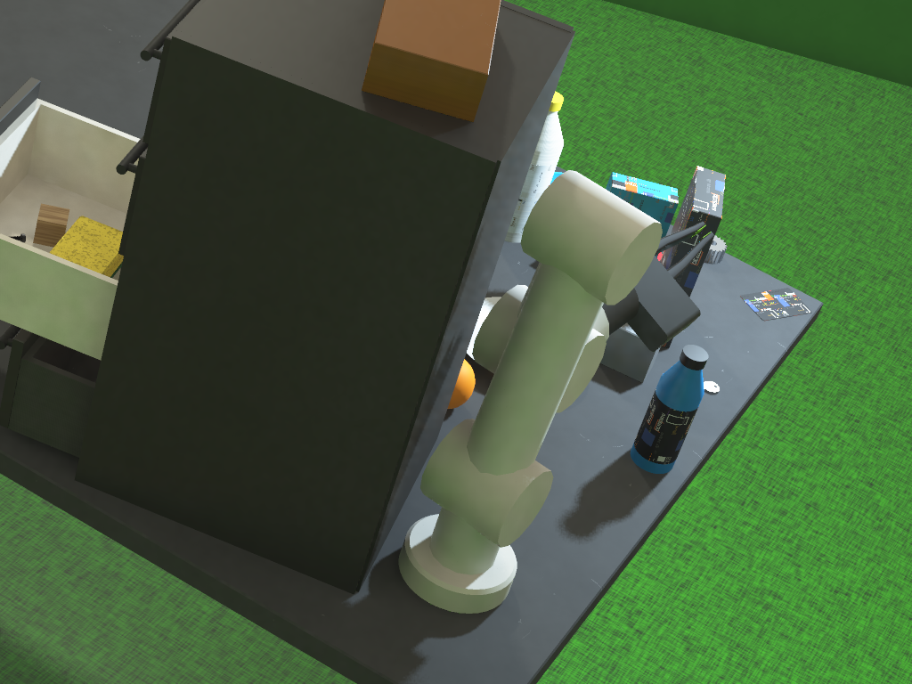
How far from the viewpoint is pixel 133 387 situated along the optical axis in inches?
89.96

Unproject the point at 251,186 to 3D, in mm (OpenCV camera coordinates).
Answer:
(-189, -144, 2119)

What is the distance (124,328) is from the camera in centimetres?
224.8

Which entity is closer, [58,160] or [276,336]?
[276,336]

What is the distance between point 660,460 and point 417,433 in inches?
17.19

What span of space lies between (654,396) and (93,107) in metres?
0.847

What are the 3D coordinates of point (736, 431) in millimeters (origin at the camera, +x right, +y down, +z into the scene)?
(534, 170, 4344)

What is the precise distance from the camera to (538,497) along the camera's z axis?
2331 mm

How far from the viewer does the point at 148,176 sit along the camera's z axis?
2.146 meters

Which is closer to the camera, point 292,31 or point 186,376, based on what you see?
point 292,31

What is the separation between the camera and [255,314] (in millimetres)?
2195

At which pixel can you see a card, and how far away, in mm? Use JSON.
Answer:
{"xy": [776, 304], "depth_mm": 2992}

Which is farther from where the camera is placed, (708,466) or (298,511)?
(708,466)

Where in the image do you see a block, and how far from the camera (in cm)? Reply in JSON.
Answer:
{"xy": [628, 354], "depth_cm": 276.0}

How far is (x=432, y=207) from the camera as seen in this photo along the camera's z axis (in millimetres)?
2076

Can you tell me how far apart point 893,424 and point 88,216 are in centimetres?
239.5

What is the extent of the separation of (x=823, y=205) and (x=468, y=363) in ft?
8.362

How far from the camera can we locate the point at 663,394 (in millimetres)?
2584

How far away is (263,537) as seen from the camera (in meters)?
2.341
